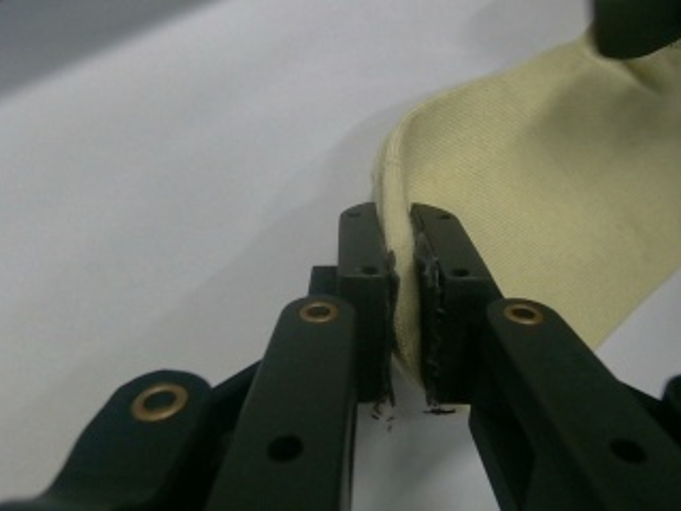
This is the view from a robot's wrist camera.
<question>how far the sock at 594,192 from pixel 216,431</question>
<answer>4.8 inches.</answer>
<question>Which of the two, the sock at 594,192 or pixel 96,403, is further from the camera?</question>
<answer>The sock at 594,192.</answer>
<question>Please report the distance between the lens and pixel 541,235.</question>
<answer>4.8 inches.</answer>
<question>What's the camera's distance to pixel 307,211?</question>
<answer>4.9 inches.</answer>
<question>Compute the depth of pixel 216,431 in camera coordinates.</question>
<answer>2.4 inches.</answer>
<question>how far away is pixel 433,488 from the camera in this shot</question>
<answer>4.1 inches.</answer>
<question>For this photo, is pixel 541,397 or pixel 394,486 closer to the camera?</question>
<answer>Pixel 541,397.</answer>
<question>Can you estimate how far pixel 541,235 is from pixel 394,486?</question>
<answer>2.9 inches.</answer>
